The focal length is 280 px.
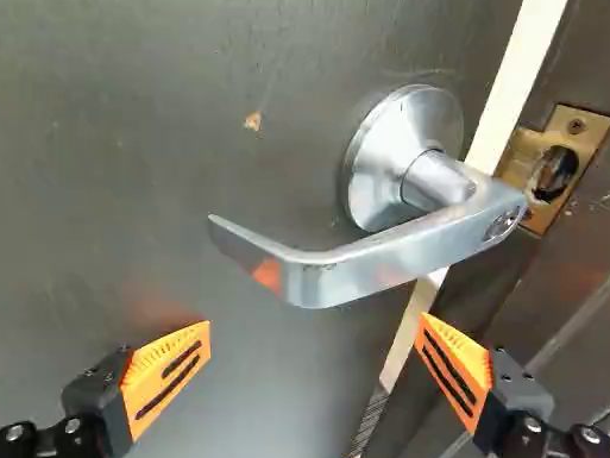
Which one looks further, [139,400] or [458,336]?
[458,336]

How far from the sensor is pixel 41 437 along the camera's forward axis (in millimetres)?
91

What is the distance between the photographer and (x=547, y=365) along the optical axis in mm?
168

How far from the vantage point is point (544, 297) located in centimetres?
16.2

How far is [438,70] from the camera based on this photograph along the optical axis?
18.6cm

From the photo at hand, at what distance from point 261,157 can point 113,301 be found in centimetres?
11.8

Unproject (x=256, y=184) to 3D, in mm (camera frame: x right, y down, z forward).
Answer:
(-29, -25, 169)

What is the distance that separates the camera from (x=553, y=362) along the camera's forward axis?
0.165m

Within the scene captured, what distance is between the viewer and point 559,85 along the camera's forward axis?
0.151 m

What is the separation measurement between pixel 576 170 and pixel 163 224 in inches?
8.61

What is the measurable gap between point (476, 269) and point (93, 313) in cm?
25.1

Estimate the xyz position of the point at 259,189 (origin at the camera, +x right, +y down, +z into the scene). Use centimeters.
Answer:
(-2.7, -2.3, 17.1)

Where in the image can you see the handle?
(347, 271)

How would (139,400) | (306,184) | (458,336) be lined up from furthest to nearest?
(306,184), (458,336), (139,400)

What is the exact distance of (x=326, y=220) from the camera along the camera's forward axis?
0.195m

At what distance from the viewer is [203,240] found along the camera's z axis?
167 millimetres

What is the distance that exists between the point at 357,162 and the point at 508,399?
0.467 feet

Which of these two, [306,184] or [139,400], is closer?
[139,400]
